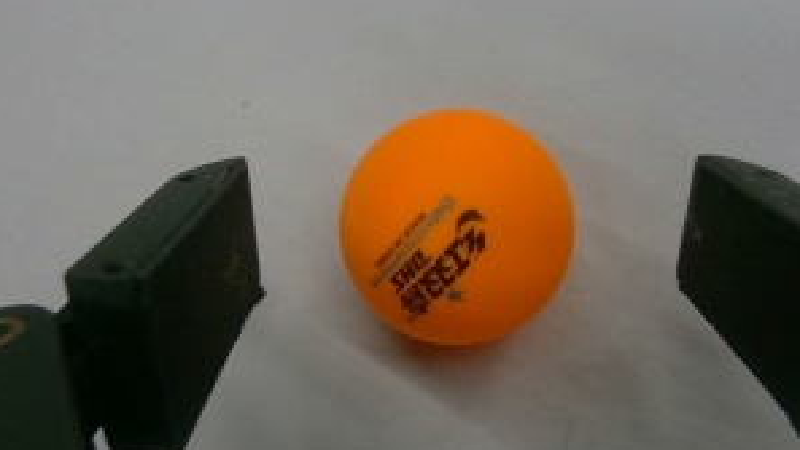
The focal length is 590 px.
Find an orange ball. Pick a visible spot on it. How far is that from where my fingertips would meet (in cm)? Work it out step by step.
Where the fingertips would meet: pixel (473, 238), depth ≈ 11.2 cm
Orange ball: pixel (459, 211), depth ≈ 8.8 cm
Ahead = object depth − fingertip depth = 8.8 − 11.2 = -2.4 cm
Right of the fingertips ≈ -0.4 cm
Down from the fingertips ≈ -0.5 cm
Straight-line distance = √(ahead² + right² + down²) = √((-2.4)² + (-0.4)² + (-0.5)²) = 2.5 cm
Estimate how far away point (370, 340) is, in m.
0.11
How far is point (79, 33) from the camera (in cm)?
15.8
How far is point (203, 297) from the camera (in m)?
0.08
